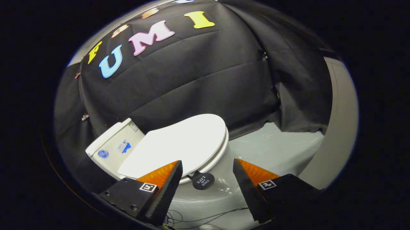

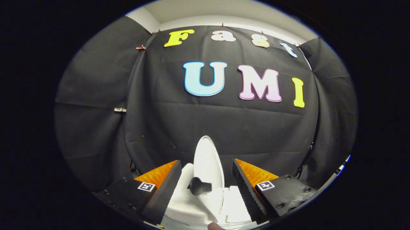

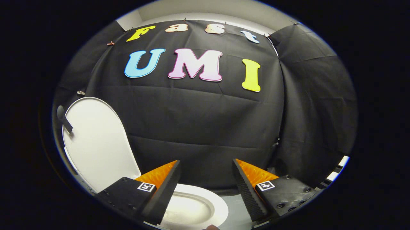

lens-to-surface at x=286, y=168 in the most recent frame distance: 24 inches
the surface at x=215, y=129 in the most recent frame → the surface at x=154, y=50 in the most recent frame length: 34 inches
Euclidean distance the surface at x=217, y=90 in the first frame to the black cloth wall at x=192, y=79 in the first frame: 8 inches
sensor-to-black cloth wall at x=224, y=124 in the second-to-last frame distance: 29 inches
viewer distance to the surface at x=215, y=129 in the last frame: 27 inches
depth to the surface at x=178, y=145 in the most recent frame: 25 inches
